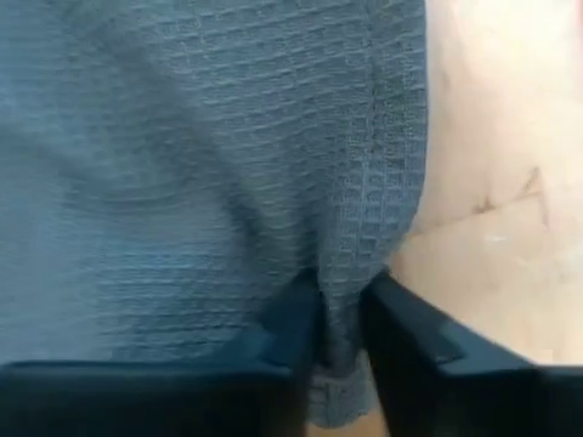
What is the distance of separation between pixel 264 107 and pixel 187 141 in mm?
24

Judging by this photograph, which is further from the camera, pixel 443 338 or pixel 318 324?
pixel 318 324

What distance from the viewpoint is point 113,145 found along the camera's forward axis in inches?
4.42

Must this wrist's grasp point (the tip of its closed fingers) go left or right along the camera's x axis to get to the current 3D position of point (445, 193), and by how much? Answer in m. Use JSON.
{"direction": "right", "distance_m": 0.026}

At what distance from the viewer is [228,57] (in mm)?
102

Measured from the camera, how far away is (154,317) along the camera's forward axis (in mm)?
116

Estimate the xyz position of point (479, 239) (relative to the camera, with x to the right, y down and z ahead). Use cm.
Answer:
(4.8, 0.5, 10.0)

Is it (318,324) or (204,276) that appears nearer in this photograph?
(318,324)

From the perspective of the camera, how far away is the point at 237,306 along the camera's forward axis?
0.114m

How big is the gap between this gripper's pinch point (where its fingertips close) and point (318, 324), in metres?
0.023

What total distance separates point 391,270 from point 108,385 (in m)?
0.083

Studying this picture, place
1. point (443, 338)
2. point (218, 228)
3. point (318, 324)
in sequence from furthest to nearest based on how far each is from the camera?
point (218, 228), point (318, 324), point (443, 338)

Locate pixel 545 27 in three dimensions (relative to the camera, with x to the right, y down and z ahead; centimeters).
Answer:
(5.9, -4.4, 8.9)

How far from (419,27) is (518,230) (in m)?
0.056

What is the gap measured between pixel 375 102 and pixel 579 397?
0.079 meters

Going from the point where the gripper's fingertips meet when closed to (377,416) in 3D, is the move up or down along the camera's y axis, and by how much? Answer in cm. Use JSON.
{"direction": "down", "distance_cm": 3.6}

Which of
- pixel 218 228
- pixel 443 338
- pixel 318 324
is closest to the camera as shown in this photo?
pixel 443 338

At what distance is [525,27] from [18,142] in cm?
13.8

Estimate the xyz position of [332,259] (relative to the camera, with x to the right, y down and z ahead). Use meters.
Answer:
(0.010, 0.010, 0.099)

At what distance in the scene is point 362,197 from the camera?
99 mm

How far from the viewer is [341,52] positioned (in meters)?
0.098

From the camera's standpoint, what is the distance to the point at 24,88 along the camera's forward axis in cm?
11.2

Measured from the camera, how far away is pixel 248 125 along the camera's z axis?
104mm

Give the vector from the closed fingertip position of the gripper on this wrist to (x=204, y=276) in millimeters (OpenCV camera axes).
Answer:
(-38, -3, 5)

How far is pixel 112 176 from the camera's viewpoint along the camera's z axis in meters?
0.114

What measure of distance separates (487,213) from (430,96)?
33 mm
